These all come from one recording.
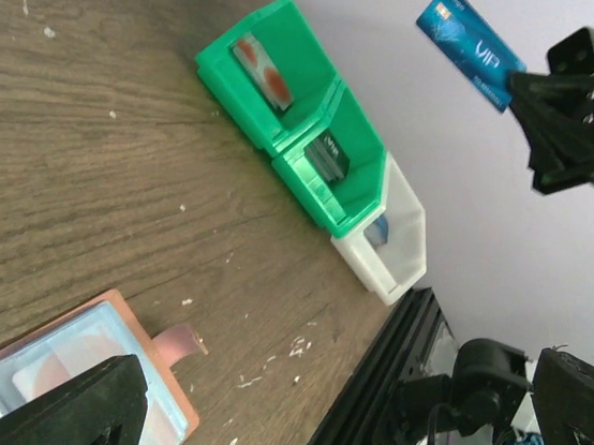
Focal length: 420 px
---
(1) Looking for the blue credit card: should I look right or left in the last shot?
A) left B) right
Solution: B) right
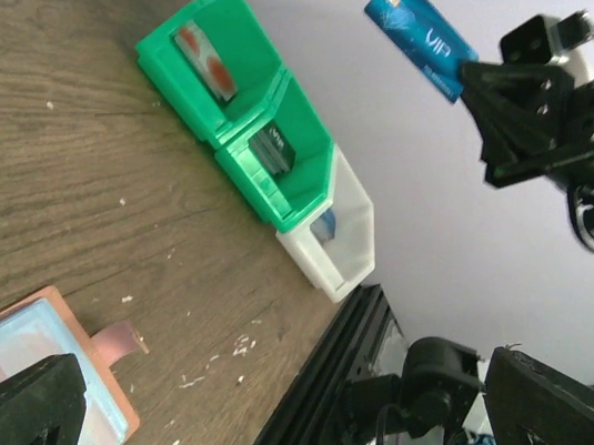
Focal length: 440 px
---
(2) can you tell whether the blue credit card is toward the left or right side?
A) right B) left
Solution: A) right
